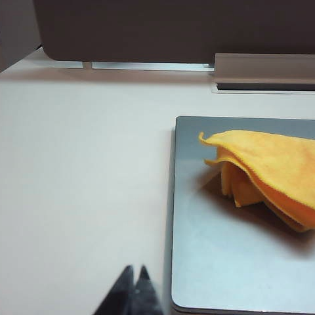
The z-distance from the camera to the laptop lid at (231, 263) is 24.3cm.
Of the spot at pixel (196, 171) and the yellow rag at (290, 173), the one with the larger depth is the spot at pixel (196, 171).
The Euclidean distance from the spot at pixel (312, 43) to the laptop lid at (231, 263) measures 67.1cm.
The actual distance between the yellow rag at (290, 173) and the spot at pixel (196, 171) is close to 10.5cm.
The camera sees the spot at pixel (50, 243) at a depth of 28.7cm.
